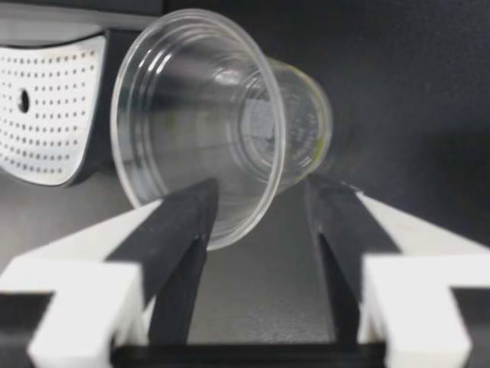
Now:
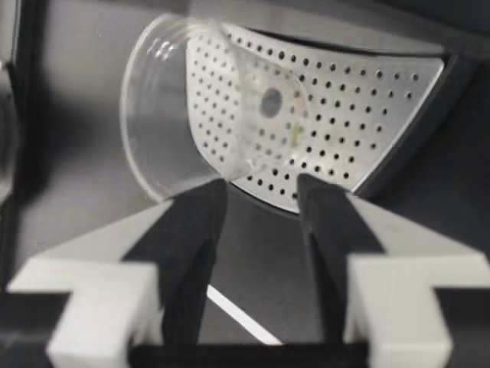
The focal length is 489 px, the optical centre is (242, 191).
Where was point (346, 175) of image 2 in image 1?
[77, 142]
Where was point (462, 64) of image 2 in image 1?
[115, 32]
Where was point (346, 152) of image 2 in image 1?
[70, 123]
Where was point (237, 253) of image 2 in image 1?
[46, 238]
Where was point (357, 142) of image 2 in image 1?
[76, 113]
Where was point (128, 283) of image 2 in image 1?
on the gripper
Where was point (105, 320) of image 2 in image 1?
on the gripper
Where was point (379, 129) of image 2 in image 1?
[83, 97]
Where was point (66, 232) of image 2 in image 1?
out of view
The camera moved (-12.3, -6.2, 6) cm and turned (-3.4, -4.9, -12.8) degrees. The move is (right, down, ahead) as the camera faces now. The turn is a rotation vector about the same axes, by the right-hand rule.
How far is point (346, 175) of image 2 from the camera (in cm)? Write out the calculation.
In image 1: (77, 142)
Lens distortion: small
With the camera's turn undone = (77, 142) rotated by (3.4, 4.9, 12.8) degrees = (138, 84)
Disparity in x = 138 - 346 = -208 px
Pixels from centre = 138 - 242 = -104 px
Depth = (focal length · move right - pixels from centre · move ahead) / disparity = (489 · (-12.3) - (-104) · 6) / (-208) = (-6014.7 - (-624)) / (-208) = -5390.7 / (-208) = 25.9 cm
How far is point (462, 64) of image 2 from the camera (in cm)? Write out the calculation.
In image 1: (115, 32)
Lens distortion: small
With the camera's turn undone = (115, 32) rotated by (3.4, 4.9, 12.8) degrees = (198, -18)
Disparity in x = 198 - 462 = -264 px
Pixels from centre = 198 - 242 = -44 px
Depth = (focal length · move right - pixels from centre · move ahead) / disparity = (489 · (-12.3) - (-44) · 6) / (-264) = (-6014.7 - (-264)) / (-264) = -5750.7 / (-264) = 21.8 cm
